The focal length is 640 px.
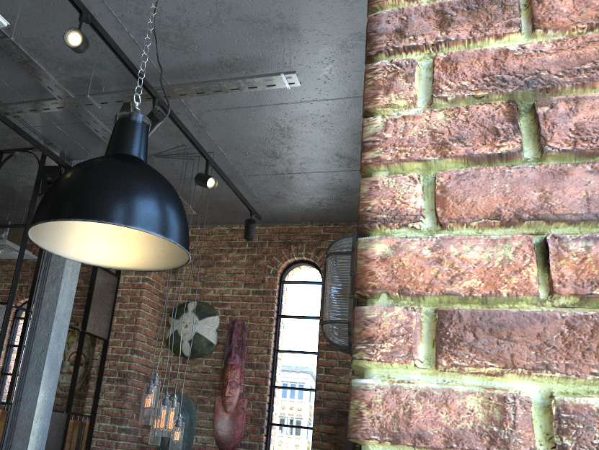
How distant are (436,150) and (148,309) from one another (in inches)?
210

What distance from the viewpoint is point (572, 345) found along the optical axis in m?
0.54

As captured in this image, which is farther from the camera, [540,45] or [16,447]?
[16,447]

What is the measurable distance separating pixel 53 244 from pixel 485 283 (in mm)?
1813

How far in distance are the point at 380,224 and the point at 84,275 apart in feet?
20.1

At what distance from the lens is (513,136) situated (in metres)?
0.62

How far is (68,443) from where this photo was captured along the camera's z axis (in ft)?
16.3

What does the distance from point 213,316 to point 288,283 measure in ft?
2.46

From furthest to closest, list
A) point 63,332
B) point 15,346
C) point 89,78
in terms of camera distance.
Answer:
point 15,346, point 63,332, point 89,78

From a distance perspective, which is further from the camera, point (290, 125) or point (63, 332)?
point (63, 332)

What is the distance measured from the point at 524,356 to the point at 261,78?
3.02 m

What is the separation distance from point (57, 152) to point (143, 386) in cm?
223

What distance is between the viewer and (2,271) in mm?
6573

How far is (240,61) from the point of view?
11.5ft

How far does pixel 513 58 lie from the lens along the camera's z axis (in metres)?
0.65

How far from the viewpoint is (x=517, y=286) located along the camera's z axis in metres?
0.57

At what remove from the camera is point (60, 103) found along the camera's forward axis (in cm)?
377

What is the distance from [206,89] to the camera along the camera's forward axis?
3.54m

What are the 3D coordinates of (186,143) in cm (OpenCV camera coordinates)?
(-81, -58, 451)

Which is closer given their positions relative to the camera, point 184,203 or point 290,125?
point 290,125

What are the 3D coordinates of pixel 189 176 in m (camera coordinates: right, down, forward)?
(-0.88, -0.39, 5.06)

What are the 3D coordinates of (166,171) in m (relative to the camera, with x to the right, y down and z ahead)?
(-1.06, -0.43, 4.99)

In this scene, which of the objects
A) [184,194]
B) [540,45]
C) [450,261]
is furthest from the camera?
[184,194]
